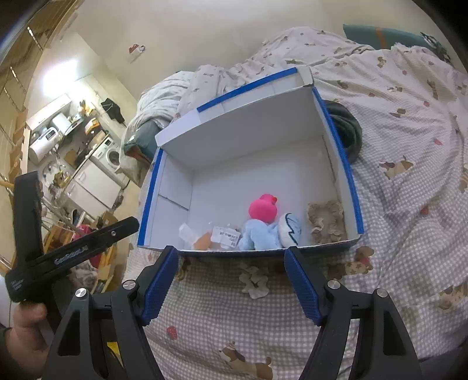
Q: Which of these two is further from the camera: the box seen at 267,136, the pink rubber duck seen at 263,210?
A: I think the box.
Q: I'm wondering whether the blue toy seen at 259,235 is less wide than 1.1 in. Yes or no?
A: no
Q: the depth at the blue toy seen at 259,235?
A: Somewhere near 9.1 in.
